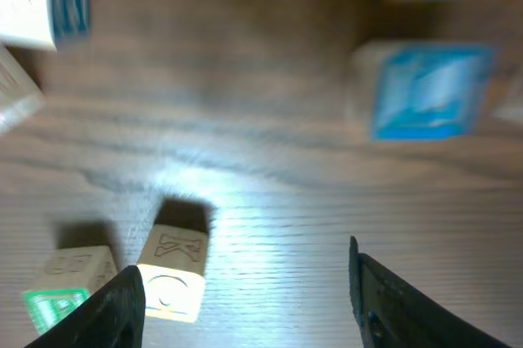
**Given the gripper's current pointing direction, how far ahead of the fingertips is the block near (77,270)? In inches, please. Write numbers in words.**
Two inches.

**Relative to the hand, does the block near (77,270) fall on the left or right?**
Left.

